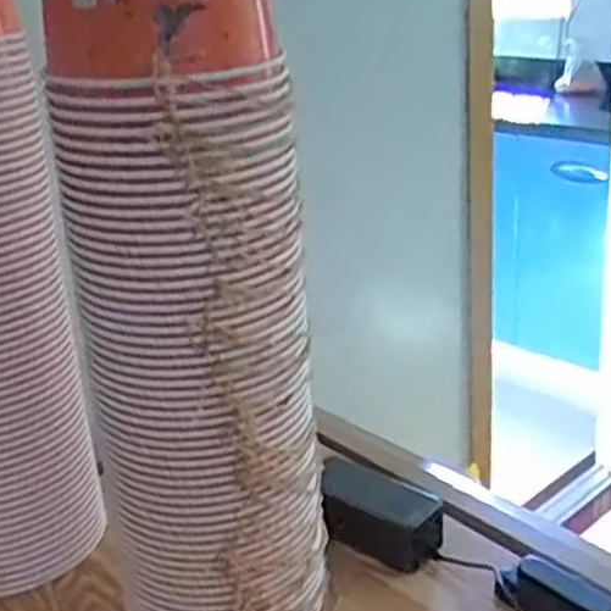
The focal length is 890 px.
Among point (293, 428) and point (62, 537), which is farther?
point (62, 537)

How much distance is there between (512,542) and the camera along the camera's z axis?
81.5cm

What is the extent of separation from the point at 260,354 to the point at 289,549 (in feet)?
0.548

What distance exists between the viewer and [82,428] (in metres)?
0.771

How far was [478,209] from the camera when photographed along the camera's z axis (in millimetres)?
1704

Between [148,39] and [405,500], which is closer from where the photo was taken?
[148,39]

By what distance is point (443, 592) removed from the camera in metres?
0.764

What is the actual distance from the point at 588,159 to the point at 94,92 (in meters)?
2.361

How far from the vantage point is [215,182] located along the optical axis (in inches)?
21.62

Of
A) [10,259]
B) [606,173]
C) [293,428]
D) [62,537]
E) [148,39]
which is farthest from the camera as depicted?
[606,173]

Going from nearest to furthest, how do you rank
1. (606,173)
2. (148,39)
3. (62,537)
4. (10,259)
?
(148,39), (10,259), (62,537), (606,173)

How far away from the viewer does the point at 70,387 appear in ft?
2.493

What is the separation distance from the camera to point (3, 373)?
740mm

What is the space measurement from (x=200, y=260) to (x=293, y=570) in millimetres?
263

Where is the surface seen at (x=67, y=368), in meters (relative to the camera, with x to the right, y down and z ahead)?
(-0.200, 0.053, 0.756)

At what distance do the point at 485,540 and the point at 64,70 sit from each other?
54.0 centimetres

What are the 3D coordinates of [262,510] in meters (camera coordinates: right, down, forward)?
(-0.031, 0.147, 0.648)

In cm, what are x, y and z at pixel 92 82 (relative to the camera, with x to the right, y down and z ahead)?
(-13.0, -13.6, 54.1)

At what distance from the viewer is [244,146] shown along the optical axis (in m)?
0.552

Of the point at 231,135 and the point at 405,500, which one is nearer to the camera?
the point at 231,135

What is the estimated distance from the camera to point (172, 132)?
524 millimetres

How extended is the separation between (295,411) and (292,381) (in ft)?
0.083

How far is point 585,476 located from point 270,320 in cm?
183.3
